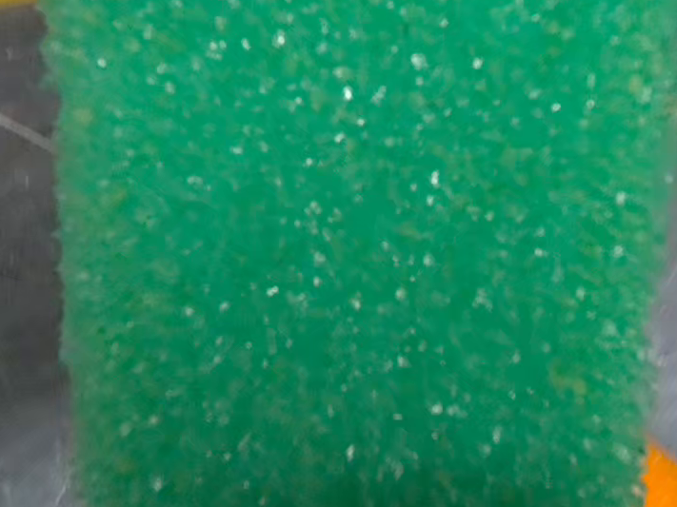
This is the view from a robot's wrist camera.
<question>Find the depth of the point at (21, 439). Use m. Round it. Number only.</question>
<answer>0.25</answer>
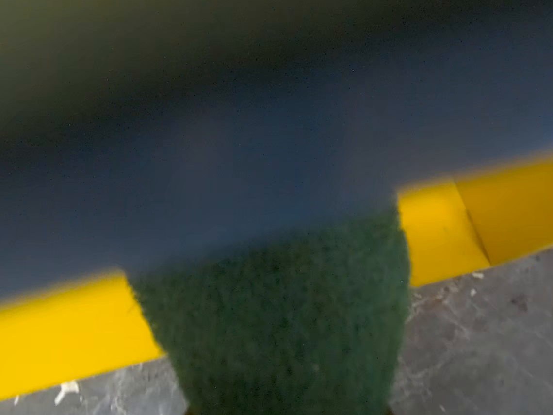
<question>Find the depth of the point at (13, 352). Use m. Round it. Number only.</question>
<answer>0.15</answer>
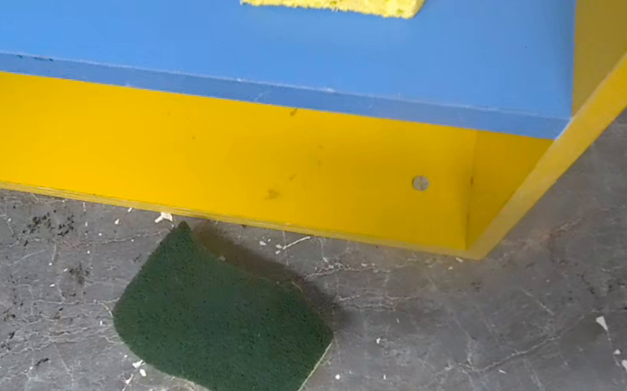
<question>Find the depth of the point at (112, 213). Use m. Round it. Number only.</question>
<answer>0.33</answer>
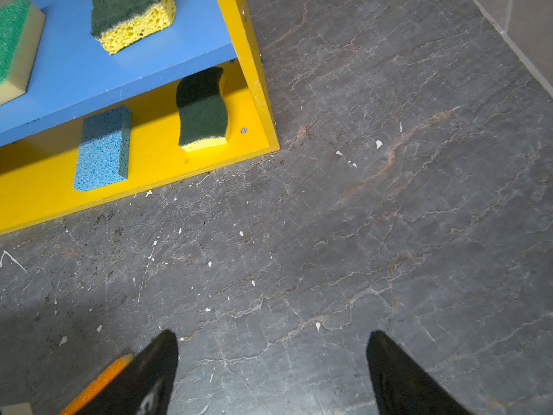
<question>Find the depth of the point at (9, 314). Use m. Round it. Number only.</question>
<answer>0.31</answer>
